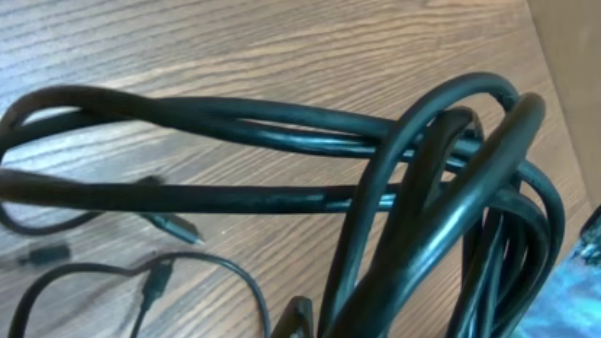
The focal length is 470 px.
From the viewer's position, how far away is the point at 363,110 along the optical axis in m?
0.495

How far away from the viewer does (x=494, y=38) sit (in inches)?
25.60

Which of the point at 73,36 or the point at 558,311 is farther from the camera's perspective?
the point at 558,311

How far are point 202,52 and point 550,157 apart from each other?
56.5cm

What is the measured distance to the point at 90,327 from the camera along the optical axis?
0.335 metres

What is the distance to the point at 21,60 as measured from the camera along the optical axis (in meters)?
0.328

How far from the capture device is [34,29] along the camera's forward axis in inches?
13.12

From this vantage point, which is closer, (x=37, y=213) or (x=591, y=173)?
(x=37, y=213)

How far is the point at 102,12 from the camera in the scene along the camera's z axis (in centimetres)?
36.0

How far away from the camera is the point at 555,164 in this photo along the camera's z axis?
708mm

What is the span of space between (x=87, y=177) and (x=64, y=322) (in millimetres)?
97

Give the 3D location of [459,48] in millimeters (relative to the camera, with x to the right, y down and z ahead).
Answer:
(210, -159, 603)

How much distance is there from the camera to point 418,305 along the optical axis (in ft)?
1.672

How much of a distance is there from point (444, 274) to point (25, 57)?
454 millimetres

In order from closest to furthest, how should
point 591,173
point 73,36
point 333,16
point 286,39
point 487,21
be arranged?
point 73,36, point 286,39, point 333,16, point 487,21, point 591,173

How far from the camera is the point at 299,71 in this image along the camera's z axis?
0.454 meters

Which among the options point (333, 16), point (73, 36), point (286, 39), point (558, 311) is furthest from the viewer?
point (558, 311)

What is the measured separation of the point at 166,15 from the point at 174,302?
0.226m

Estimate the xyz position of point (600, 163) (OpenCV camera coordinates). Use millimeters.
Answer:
(489, -9, 727)

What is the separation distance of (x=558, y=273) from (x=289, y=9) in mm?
760

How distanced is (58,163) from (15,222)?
46mm

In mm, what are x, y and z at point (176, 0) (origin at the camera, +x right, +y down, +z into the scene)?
(-101, -138, 392)

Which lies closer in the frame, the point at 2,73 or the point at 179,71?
the point at 2,73
